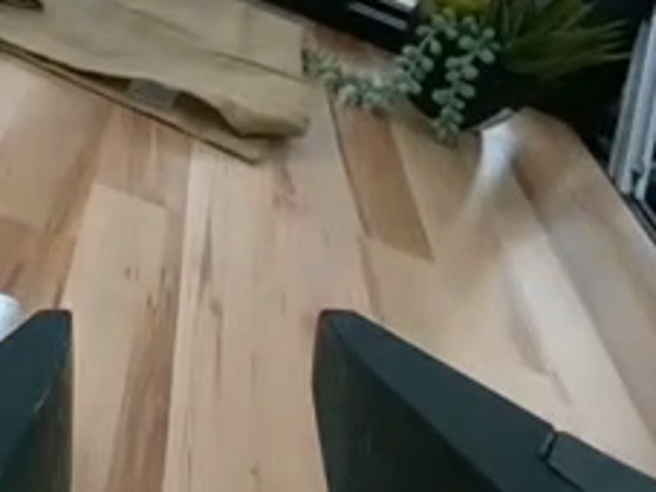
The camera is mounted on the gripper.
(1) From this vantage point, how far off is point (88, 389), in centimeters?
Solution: 29.8 centimeters
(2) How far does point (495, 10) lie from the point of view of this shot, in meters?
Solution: 0.633 meters
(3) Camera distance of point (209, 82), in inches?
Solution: 20.2 inches
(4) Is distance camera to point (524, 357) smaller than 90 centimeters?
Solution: yes
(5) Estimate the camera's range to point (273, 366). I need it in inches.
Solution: 14.1 inches
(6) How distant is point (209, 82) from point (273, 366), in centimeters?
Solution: 21.2 centimeters
